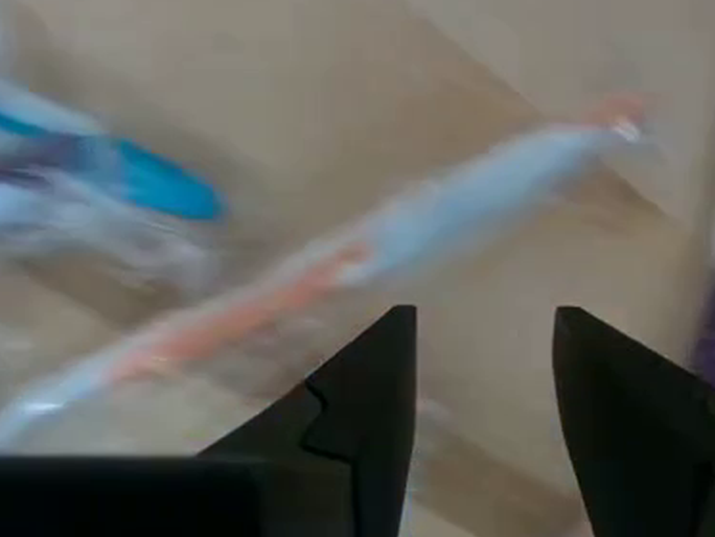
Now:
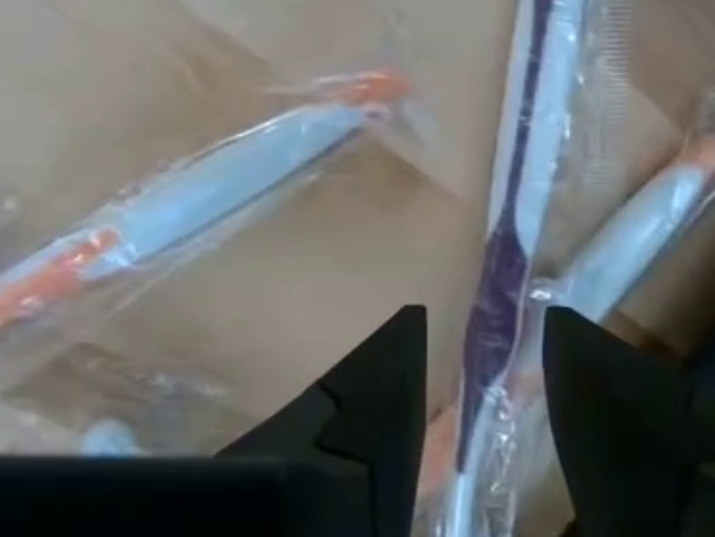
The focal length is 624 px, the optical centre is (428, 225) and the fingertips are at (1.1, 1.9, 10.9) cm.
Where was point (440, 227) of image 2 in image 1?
[661, 251]
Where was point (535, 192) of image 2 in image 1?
out of view
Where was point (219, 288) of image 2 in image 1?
[450, 302]
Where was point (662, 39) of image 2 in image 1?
out of view
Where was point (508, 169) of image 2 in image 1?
out of view
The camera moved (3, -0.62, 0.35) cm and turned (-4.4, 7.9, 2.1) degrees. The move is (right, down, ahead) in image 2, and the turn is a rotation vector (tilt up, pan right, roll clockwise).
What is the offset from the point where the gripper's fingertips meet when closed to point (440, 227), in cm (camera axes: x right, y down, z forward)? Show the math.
In image 1: (661, 251)
Lens distortion: small
Corrected for the turn = (661, 251) rotated by (4.4, -7.9, -2.1) degrees = (567, 196)
Shift in x = 567 - 440 = 127 px
Pixels from centre = 567 - 428 = 139 px
Depth = (focal length · move right - pixels from centre · move ahead) / shift = (624 · 3 - 139 · 0.35) / 127 = (1872 - 48.65) / 127 = 1823.35 / 127 = 14.4 cm
Right of the camera = (x - centre x) · depth / focal length = (440 - 428) · 14.4 / 624 = 0.3 cm
Down from the camera = (y - centre y) · depth / focal length = (227 - 225) · 14.4 / 624 = 0.0 cm
From the fingertips = (right, down, depth) - fingertips = (0.3, 0.0, 14.4) - (1.1, 1.9, 10.9) = (-0.8, -1.9, 3.5) cm
Between the fingers? no
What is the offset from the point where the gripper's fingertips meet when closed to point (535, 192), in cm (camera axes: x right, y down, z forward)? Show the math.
In image 1: out of view, so can't triangulate
Depth by eye ≈ 13.7 cm
Right of the camera = (x - centre x) · depth / focal length = (535 - 428) · 13.7 / 624 = 2.3 cm
Down from the camera = (y - centre y) · depth / focal length = (192 - 225) · 13.7 / 624 = -0.7 cm
From the fingertips = (right, down, depth) - fingertips = (2.3, -0.7, 13.7) - (1.1, 1.9, 10.9) = (1.2, -2.6, 2.8) cm
Between the fingers? no
